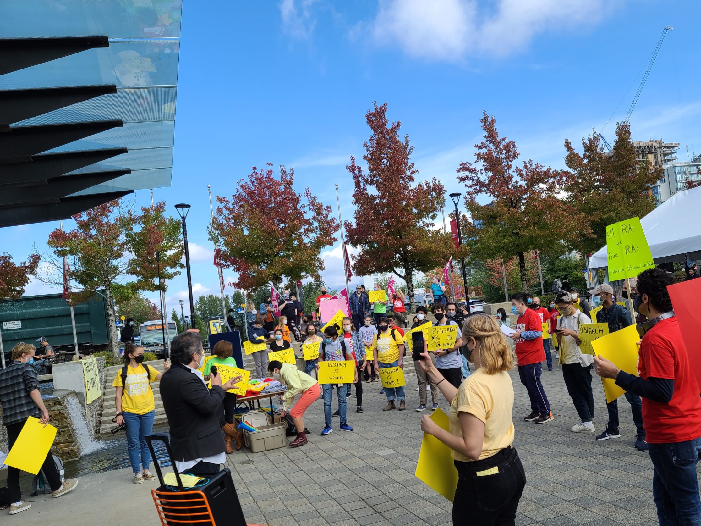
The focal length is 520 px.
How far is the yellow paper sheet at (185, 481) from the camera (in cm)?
364.5
